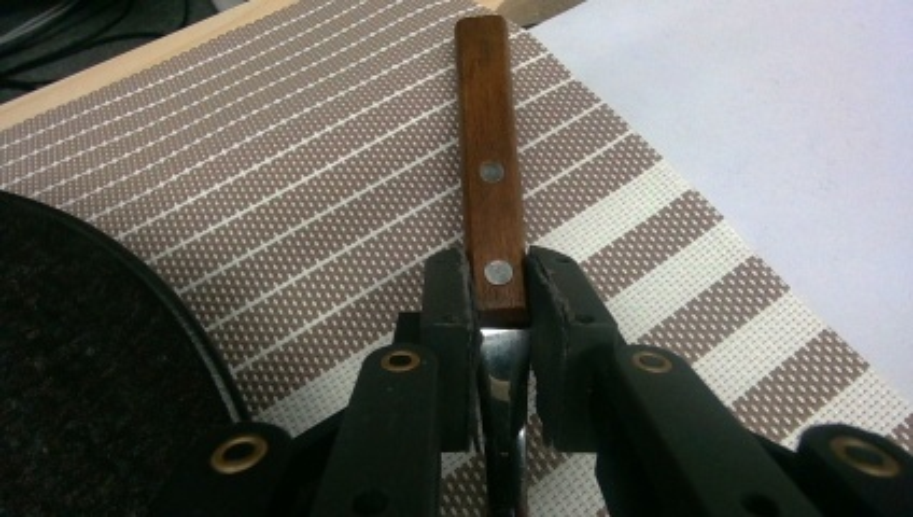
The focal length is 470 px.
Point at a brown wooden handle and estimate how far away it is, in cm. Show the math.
Position in the image: (492, 194)
Opposite edges: (464, 174), (518, 170)
Size in pixels = √((518 − 464)² + (174 − 170)²) = 54 px
Actual size ≈ 1.1 cm
Depth = focal length × actual size ÷ size in pixels = 470 × 1.1 ÷ 54 = 9.6 cm
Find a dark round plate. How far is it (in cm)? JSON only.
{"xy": [119, 388], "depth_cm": 9.0}
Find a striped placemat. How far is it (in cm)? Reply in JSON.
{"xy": [257, 160], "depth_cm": 13.4}
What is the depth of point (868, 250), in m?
0.12
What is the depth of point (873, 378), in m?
0.11
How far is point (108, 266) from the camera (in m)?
0.09
